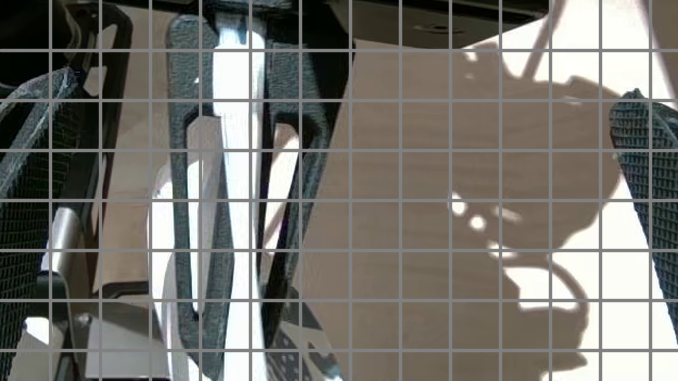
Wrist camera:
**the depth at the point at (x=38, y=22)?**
approx. 55.4 centimetres

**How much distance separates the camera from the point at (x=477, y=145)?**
approx. 33.5 centimetres

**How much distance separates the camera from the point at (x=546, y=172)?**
approx. 32.2 centimetres

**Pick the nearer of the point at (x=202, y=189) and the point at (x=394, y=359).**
the point at (x=202, y=189)

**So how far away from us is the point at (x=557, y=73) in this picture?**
approx. 34.8 centimetres

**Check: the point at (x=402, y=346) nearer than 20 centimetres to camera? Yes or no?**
no

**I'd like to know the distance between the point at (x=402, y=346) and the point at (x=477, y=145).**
approx. 10.3 centimetres

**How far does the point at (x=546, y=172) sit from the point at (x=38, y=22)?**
approx. 43.1 centimetres

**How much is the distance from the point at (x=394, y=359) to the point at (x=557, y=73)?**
approx. 16.3 centimetres

